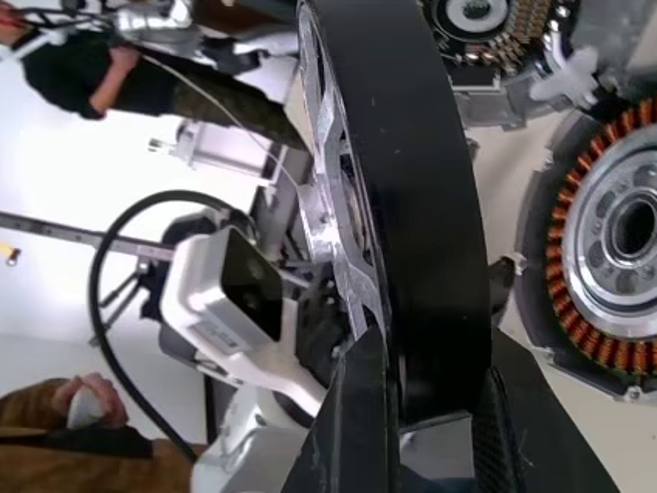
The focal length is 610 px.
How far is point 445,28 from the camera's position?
171 millimetres

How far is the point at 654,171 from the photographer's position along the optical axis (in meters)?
0.161

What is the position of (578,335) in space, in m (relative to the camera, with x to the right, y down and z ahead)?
(0.073, 0.026, 0.176)

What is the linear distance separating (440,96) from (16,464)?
3.165ft

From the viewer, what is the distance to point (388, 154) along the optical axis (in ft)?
0.249

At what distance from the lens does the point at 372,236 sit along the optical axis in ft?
0.256

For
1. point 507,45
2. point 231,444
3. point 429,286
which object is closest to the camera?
point 429,286

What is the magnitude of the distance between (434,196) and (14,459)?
3.163 feet

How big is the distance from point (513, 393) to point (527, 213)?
13.5cm

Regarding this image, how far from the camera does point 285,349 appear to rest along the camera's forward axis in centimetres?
24.7

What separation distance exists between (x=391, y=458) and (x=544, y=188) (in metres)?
0.151

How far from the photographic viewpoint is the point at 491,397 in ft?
0.244

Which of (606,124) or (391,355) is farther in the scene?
(606,124)

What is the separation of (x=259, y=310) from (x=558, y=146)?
12.3cm

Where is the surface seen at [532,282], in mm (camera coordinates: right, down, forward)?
(67, 12, 197)

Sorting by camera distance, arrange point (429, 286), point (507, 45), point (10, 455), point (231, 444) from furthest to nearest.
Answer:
point (10, 455), point (231, 444), point (507, 45), point (429, 286)

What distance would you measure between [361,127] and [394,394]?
33 mm

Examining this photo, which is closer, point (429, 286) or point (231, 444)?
point (429, 286)

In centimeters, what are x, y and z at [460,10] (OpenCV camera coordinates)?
(3.6, -6.4, 16.4)

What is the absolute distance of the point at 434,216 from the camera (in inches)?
2.96

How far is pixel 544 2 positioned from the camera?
159 mm

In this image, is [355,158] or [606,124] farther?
[606,124]

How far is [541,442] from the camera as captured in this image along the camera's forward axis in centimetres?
6.8
